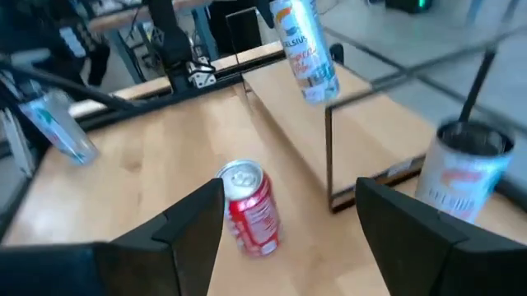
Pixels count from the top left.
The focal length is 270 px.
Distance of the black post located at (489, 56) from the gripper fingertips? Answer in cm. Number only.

31.5

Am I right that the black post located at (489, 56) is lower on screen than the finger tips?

no

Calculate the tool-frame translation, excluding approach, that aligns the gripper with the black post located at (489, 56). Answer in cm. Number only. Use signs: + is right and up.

(23.3, 4.7)

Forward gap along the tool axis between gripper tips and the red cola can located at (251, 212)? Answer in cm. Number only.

13.9

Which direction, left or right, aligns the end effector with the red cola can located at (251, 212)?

left

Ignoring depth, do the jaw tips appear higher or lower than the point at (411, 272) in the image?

higher

